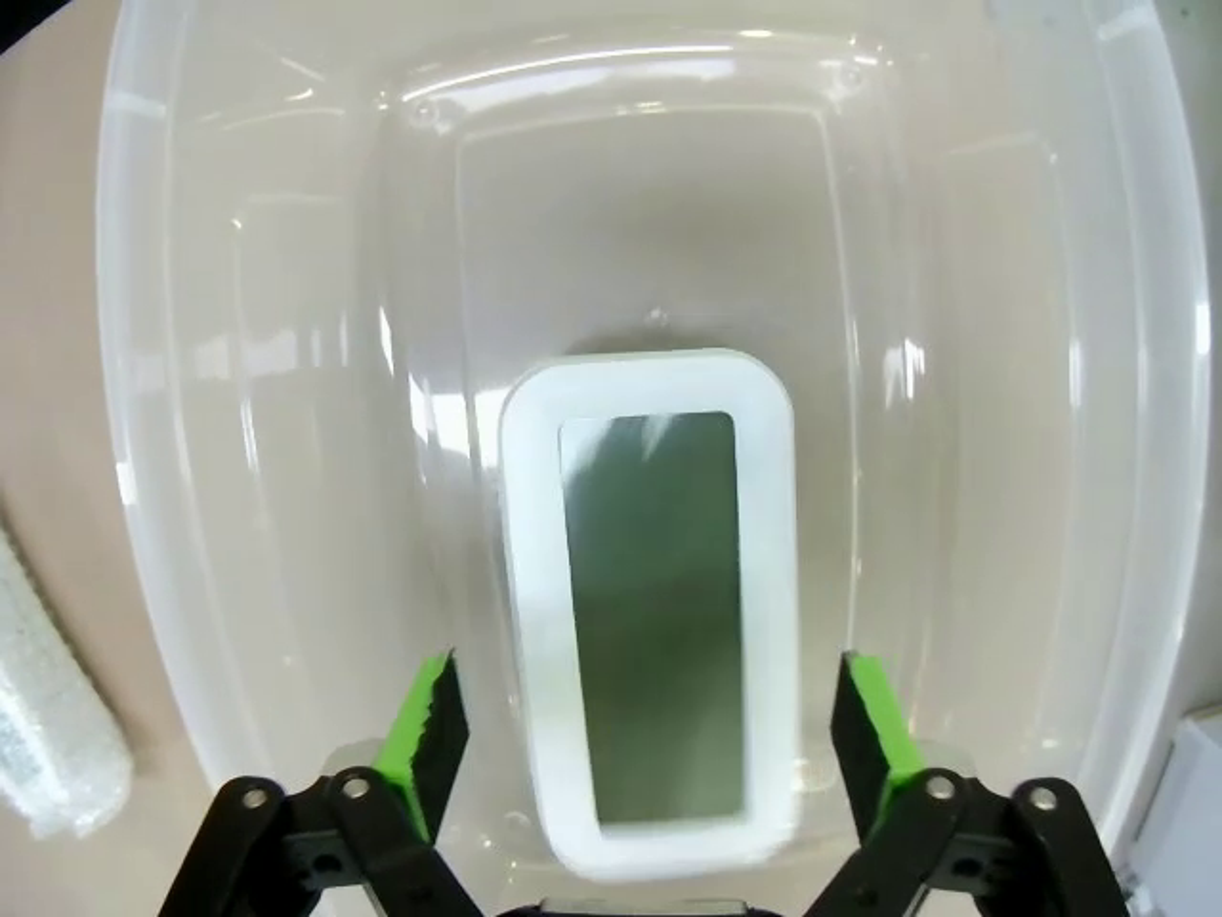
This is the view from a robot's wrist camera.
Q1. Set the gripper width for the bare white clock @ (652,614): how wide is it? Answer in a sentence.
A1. My estimate is 70 millimetres.

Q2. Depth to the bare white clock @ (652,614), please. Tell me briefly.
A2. Maybe 166 millimetres.

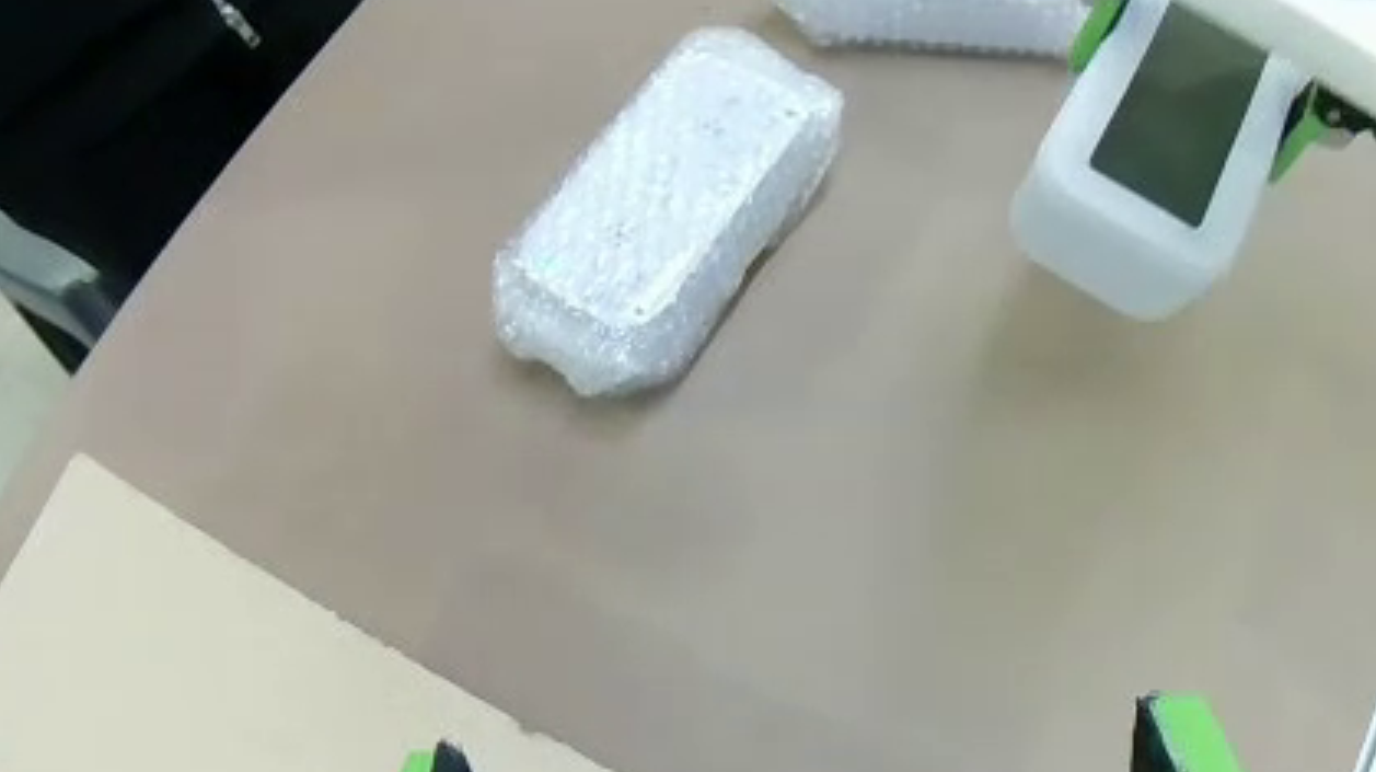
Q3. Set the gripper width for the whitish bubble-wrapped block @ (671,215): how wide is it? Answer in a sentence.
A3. My estimate is 88 millimetres.

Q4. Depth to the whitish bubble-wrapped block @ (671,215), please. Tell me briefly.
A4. Maybe 480 millimetres.

